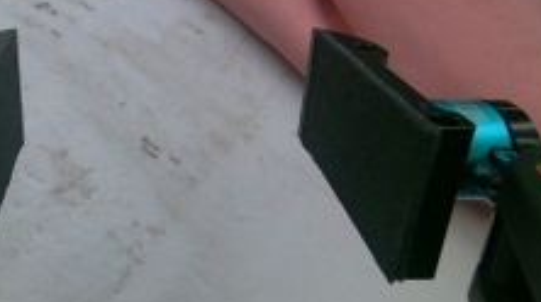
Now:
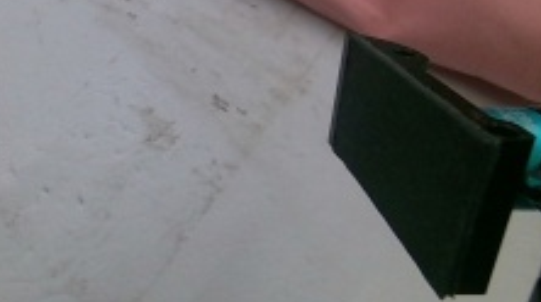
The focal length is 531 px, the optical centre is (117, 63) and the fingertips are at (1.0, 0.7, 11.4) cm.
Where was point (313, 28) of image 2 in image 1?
[264, 61]
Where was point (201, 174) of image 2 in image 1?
[117, 239]
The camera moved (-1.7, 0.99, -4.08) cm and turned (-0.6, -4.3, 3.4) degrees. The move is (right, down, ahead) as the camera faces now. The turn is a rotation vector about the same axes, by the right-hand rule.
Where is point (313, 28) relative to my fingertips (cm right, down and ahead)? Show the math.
In image 1: (264, 61)
Lens distortion: small
With the camera's turn undone = (264, 61) rotated by (0.6, 4.3, -3.4) degrees = (307, 45)
Shift in y = 45 - 28 = 17 px
Pixels from centre = 45 - 63 = -18 px
Depth = (focal length * move down - pixels from centre * move ahead) / shift = (531 * 0.99 - (-18) * (-4.08)) / 17 = (525.69 - 73.44) / 17 = 452.25 / 17 = 26.6 cm
Right of the camera = (x - centre x) * depth / focal length = (313 - 117) * 26.6 / 531 = 9.8 cm
Down from the camera = (y - centre y) * depth / focal length = (28 - 63) * 26.6 / 531 = -1.8 cm
Offset = (right, down, depth) - fingertips = (9.8, -1.8, 26.6) - (1.0, 0.7, 11.4) = (8.8, -2.5, 15.2) cm
Between the fingers? no
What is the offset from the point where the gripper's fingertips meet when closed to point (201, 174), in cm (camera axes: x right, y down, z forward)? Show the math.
In image 1: (117, 239)
Lens distortion: small
With the camera's turn undone = (117, 239) rotated by (0.6, 4.3, -3.4) degrees = (167, 232)
Shift in y = 232 - 174 = 58 px
Pixels from centre = 232 - 63 = 169 px
Depth = (focal length * move down - pixels from centre * move ahead) / shift = (531 * 0.99 - 169 * (-4.08)) / 58 = (525.69 - (-689.52)) / 58 = 1215.21 / 58 = 21.0 cm
Right of the camera = (x - centre x) * depth / focal length = (201 - 117) * 21.0 / 531 = 3.3 cm
Down from the camera = (y - centre y) * depth / focal length = (174 - 63) * 21.0 / 531 = 4.4 cm
Offset = (right, down, depth) - fingertips = (3.3, 4.4, 21.0) - (1.0, 0.7, 11.4) = (2.3, 3.7, 9.6) cm
Between the fingers? no
